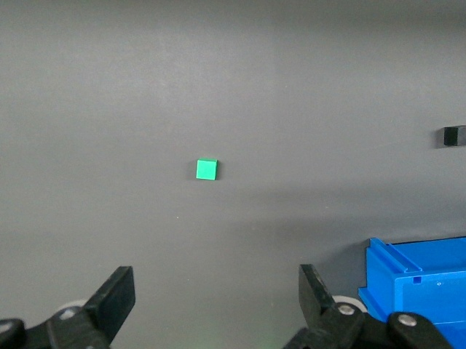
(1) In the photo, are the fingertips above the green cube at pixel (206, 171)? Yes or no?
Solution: no
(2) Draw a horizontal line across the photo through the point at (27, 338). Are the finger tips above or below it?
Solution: above
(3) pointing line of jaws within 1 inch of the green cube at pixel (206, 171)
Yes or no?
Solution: no
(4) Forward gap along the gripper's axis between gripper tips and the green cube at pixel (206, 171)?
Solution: 37.5 centimetres
